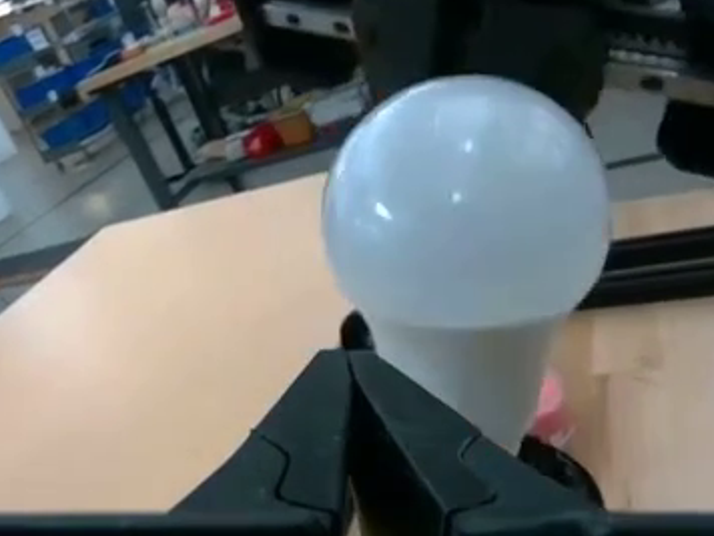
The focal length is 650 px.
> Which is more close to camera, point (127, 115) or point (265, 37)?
point (265, 37)
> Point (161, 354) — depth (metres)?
0.723
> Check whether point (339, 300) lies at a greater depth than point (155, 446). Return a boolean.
True
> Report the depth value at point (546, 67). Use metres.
0.181
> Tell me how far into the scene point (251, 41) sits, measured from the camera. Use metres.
0.244
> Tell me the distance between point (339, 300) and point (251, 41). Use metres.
0.471
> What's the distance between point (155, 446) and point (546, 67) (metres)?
0.509
